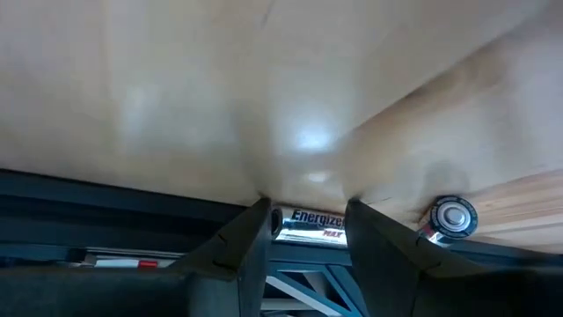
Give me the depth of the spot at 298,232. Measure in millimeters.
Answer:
about 113 mm
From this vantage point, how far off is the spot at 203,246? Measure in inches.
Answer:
about 2.7 in
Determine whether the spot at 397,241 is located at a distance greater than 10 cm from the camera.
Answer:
nope
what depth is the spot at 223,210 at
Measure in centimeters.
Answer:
about 11.9 cm
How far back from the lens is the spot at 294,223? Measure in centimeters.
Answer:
about 11.1 cm
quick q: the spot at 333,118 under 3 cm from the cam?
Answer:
nope
